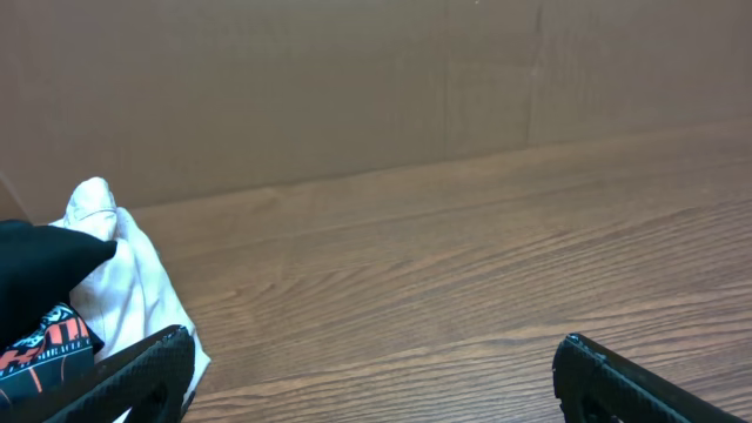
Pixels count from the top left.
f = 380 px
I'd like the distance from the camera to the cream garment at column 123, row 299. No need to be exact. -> 30 cm
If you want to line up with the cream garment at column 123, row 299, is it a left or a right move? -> left
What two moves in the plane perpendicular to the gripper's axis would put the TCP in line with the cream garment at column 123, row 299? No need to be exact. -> 20 cm to the left, then 12 cm down
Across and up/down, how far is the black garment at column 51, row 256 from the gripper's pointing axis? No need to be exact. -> 20 cm to the left, then 6 cm down
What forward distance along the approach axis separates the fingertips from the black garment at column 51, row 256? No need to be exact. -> 13 cm
